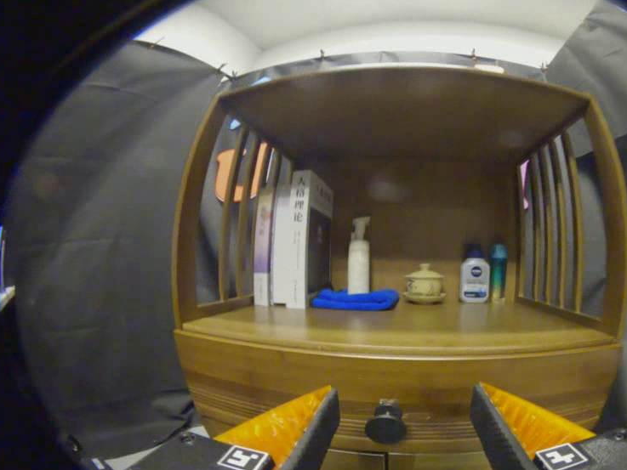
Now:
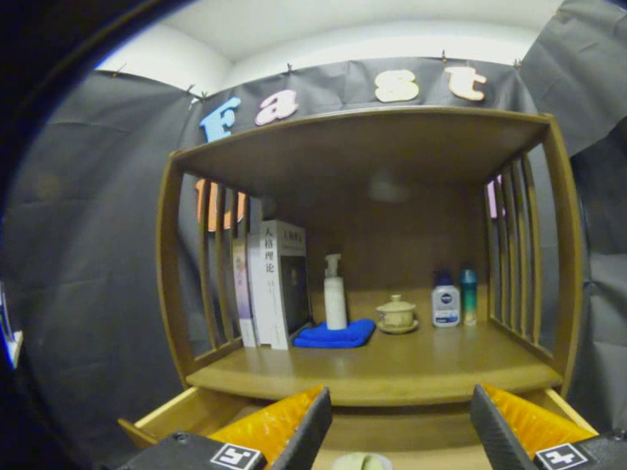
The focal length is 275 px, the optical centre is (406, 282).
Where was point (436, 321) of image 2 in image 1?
[464, 295]
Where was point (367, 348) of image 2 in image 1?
[391, 314]
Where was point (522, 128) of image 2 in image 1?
[562, 103]
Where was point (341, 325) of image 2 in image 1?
[364, 290]
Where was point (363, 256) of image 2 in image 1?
[391, 225]
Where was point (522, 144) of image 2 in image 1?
[561, 121]
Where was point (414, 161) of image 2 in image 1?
[457, 129]
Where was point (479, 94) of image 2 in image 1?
hidden
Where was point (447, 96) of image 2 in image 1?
hidden
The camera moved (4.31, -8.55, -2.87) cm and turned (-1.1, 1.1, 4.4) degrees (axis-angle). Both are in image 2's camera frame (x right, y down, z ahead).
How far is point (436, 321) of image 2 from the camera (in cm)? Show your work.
Same point in image 1: (464, 295)
Lens distortion: too large to triangulate
Depth ≈ 59.3 cm
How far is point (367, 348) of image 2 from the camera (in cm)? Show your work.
Same point in image 1: (391, 314)
Lens distortion: too large to triangulate
Depth ≈ 47.1 cm
